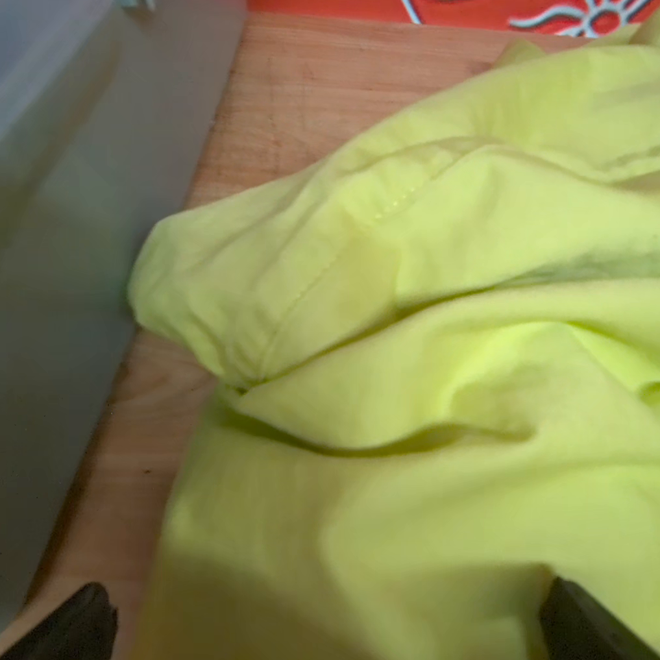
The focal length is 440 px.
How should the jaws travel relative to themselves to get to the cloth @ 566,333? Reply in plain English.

0.058 meters to the right, 0.045 meters up and 0.034 meters forward in the gripper frame.

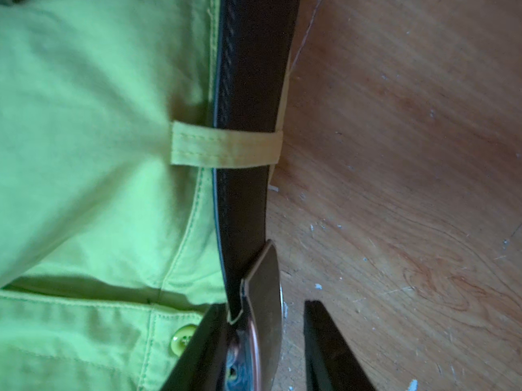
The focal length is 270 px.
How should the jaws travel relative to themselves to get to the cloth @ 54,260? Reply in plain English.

0.089 meters to the left, 0.004 meters up and 0.021 meters forward in the gripper frame.

